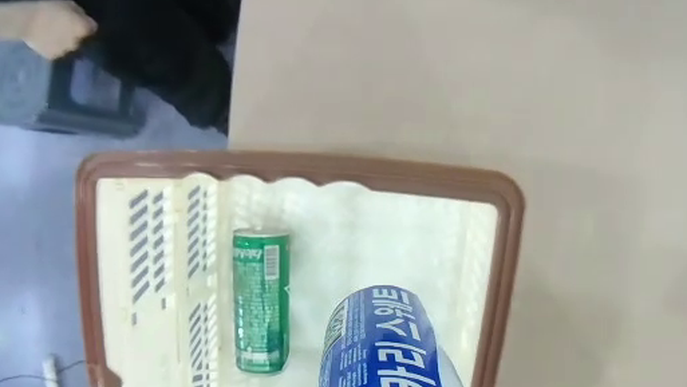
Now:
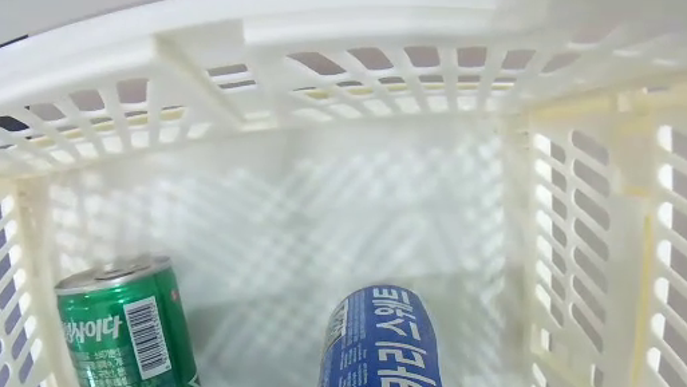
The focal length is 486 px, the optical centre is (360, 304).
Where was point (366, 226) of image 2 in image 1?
[384, 234]
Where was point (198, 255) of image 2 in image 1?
[303, 231]
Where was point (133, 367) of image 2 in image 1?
[262, 273]
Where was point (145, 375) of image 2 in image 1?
[266, 278]
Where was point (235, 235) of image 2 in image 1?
[321, 225]
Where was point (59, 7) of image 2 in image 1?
[250, 91]
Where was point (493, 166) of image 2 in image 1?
[454, 215]
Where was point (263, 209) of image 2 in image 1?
[337, 216]
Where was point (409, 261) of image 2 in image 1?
[403, 255]
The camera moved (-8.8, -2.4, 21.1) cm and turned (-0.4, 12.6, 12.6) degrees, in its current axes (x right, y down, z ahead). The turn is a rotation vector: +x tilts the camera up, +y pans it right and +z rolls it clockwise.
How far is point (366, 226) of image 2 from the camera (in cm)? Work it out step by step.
Same point in image 1: (384, 234)
Lens distortion: small
With the camera's turn undone = (384, 234) rotated by (0.4, -12.6, -12.6) degrees = (260, 238)
Parallax in x = 260 - 366 = -106 px
Pixels from centre = 260 - 360 = -100 px
Depth = (focal length * move right - pixels from centre * move ahead) / parallax = (486 * (-8.8) - (-100) * 21.1) / (-106) = (-4276.8 - (-2110)) / (-106) = -2166.8 / (-106) = 20.4 cm
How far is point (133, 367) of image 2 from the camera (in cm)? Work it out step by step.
Same point in image 1: (262, 273)
Lens distortion: too large to triangulate
Depth ~ 16.6 cm
